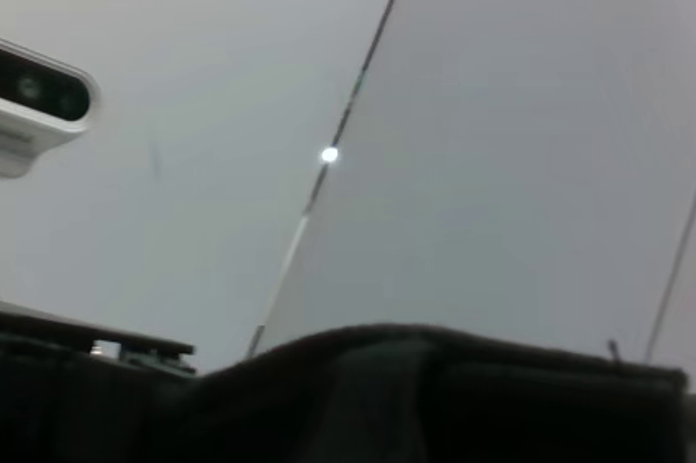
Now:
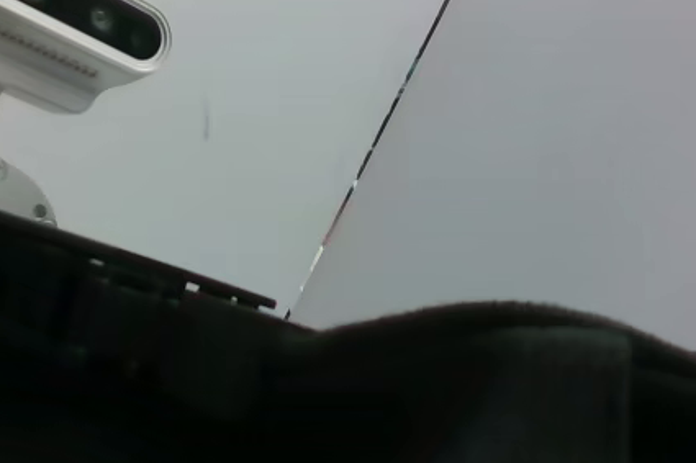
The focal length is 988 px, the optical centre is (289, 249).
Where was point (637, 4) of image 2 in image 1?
[567, 3]
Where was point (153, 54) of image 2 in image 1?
[82, 115]
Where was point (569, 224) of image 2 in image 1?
[521, 223]
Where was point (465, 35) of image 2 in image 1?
[407, 46]
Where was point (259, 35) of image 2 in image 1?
[205, 66]
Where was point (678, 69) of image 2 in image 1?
[611, 63]
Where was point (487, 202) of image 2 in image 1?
[441, 208]
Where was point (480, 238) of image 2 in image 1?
[438, 243]
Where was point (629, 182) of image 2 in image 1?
[574, 177]
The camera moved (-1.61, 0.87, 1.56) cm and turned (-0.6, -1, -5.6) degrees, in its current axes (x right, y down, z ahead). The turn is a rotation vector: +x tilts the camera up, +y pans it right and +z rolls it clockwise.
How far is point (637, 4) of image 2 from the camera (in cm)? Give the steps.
In image 1: (567, 3)
Lens distortion: small
Without the rotation = (567, 3) rotated by (0.6, 1, 5.6) degrees = (610, 20)
Shift in x = 610 - 637 = -27 px
Pixels from centre = 610 - 289 = 321 px
Depth = (focal length × move right - pixels from centre × move ahead) / shift = (988 × (-1.61) - 321 × 1.56) / (-27) = (-1590.68 - 500.76) / (-27) = -2091.44 / (-27) = 77.5 cm
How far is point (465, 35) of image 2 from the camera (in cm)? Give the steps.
In image 1: (407, 46)
Lens distortion: small
Without the rotation = (407, 46) rotated by (0.6, 1, 5.6) degrees = (445, 48)
Shift in x = 445 - 465 = -20 px
Pixels from centre = 445 - 289 = 156 px
Depth = (focal length × move right - pixels from centre × move ahead) / shift = (988 × (-1.61) - 156 × 1.56) / (-20) = (-1590.68 - 243.36) / (-20) = -1834.04 / (-20) = 91.7 cm
